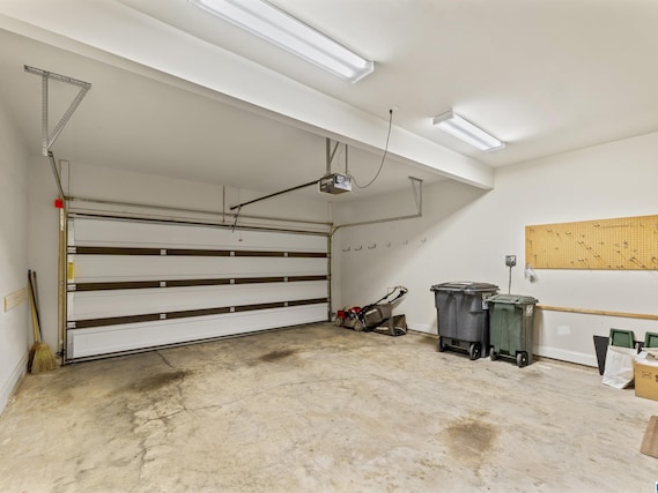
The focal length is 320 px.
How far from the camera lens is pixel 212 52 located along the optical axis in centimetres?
211

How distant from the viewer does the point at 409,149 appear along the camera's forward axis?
369 centimetres

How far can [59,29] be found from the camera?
1.60 m

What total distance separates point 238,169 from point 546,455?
4489 millimetres

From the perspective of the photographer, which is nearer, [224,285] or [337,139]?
[337,139]

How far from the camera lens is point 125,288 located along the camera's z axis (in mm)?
4532

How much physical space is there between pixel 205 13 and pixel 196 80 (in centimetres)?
39

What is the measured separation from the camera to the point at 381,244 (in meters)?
6.72

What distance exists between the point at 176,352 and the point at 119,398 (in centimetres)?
166

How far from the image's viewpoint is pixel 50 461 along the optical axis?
1.99m

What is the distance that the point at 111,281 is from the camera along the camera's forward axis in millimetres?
4428

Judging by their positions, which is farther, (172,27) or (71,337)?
(71,337)

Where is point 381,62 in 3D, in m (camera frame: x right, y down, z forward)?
(0.38, -1.37, 2.37)

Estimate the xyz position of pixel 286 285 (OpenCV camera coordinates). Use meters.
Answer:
(-0.89, 0.81, 6.45)

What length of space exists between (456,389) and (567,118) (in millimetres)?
3000

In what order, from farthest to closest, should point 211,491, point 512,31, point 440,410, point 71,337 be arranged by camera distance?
point 71,337 → point 440,410 → point 512,31 → point 211,491

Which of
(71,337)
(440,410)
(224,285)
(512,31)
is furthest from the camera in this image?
(224,285)

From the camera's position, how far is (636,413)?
281 centimetres

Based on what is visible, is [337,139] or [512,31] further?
[337,139]

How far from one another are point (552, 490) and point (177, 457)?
2.27 meters

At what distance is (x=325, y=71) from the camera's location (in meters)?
2.40

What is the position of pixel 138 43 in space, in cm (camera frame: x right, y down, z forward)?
(-113, -121, 182)

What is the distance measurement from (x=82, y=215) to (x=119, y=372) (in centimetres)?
223
